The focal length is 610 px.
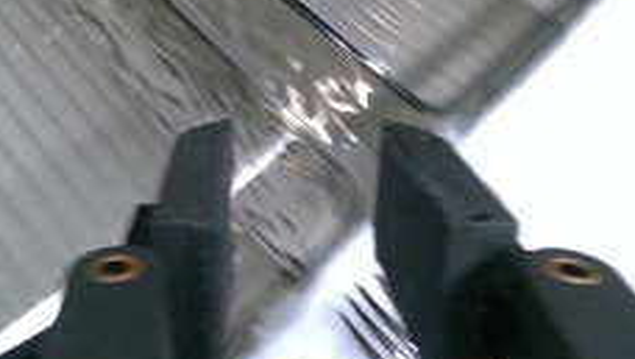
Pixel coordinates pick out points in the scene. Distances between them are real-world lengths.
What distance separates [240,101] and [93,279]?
0.170 m

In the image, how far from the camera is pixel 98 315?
0.201 ft

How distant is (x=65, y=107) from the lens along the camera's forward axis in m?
0.222

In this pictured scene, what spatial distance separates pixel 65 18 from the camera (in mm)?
240

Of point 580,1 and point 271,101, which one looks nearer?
point 271,101

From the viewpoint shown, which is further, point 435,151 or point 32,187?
point 32,187

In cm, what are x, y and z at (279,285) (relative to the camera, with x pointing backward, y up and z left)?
(-21.0, -3.6, 1.4)

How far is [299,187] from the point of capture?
22.8cm

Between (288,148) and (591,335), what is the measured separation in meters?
0.175

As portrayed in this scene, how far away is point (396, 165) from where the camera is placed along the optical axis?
0.093 m

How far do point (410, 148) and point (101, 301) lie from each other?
2.03 inches

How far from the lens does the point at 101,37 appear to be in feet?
0.783

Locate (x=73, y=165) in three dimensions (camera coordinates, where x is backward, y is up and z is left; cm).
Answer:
(-21.3, 0.5, 8.9)

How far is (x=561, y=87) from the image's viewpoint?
0.903ft

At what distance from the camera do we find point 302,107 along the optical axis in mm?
204

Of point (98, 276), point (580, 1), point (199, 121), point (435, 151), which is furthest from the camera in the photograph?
point (580, 1)

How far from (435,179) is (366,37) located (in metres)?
0.192

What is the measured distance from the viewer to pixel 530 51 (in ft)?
0.922

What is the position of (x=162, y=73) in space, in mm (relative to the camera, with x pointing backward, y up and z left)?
(-237, 43, 63)

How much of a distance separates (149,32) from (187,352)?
0.192m

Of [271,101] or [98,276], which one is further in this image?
[271,101]

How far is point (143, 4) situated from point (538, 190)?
17.9 cm

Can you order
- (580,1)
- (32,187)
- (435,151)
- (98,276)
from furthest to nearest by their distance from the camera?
1. (580,1)
2. (32,187)
3. (435,151)
4. (98,276)
